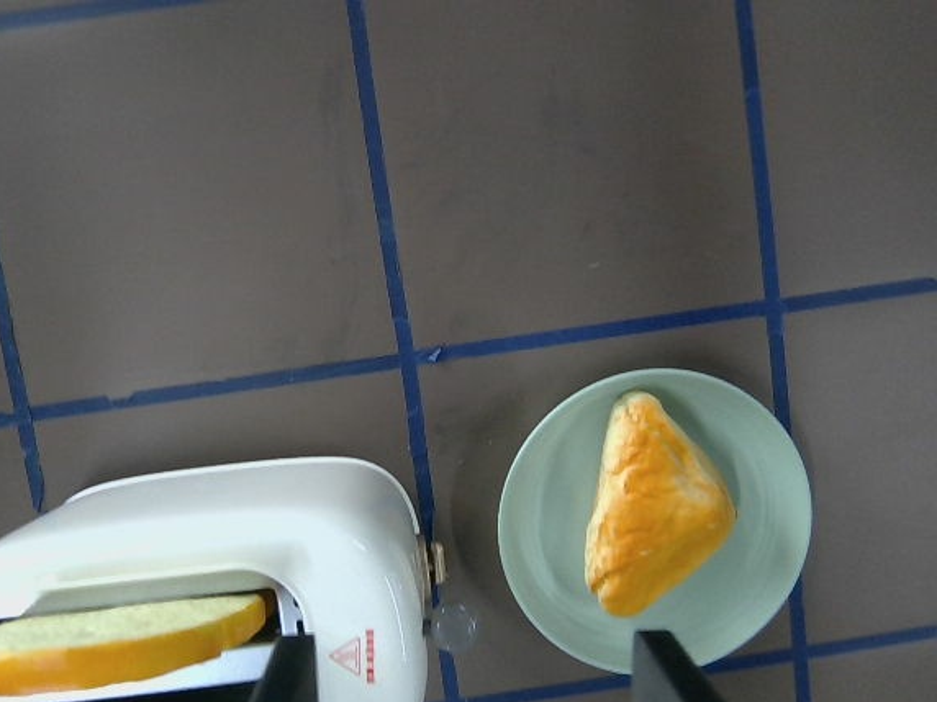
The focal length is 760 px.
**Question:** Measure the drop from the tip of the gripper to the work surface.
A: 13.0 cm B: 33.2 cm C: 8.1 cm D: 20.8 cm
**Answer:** B

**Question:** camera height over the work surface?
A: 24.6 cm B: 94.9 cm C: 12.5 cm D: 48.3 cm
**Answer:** D

